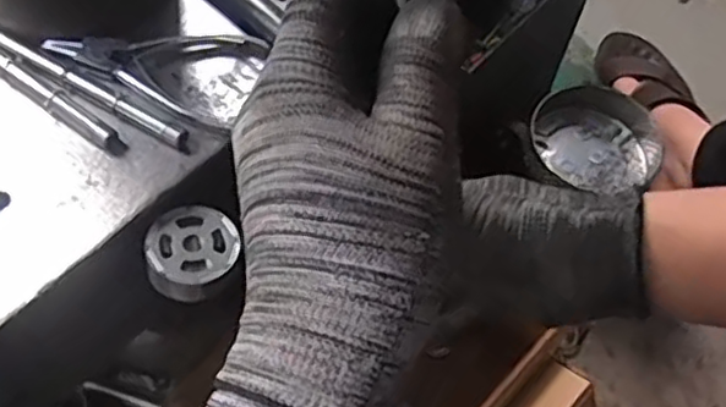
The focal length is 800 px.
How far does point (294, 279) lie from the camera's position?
0.780ft

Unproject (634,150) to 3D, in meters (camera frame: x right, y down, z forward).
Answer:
(0.274, -0.054, 0.815)

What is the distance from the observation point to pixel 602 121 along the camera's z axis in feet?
2.710

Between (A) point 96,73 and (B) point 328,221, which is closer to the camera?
(B) point 328,221

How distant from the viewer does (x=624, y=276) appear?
0.416 metres

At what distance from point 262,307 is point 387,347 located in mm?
40

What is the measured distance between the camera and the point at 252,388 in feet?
0.759

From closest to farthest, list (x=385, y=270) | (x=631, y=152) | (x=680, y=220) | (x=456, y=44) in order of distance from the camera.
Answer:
1. (x=385, y=270)
2. (x=456, y=44)
3. (x=680, y=220)
4. (x=631, y=152)

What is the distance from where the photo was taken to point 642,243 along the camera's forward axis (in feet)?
1.354

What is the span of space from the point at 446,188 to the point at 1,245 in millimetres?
295

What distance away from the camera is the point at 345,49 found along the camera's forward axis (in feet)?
0.832

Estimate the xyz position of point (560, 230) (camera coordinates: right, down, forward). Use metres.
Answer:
(0.101, 0.013, 0.418)

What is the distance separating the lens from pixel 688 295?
0.414 metres

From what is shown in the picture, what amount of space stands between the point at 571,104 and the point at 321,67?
0.620 meters

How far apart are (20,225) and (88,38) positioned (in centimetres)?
12.6

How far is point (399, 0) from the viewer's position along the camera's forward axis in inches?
10.72

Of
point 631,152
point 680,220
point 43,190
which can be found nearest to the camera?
point 680,220

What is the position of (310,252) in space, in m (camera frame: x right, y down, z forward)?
(-0.016, 0.014, 0.236)

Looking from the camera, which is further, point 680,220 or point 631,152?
point 631,152

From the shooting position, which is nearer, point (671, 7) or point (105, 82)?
point (105, 82)

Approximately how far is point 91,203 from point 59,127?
57 mm

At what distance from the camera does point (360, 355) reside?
0.231 metres

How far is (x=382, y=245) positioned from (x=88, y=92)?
1.011 feet
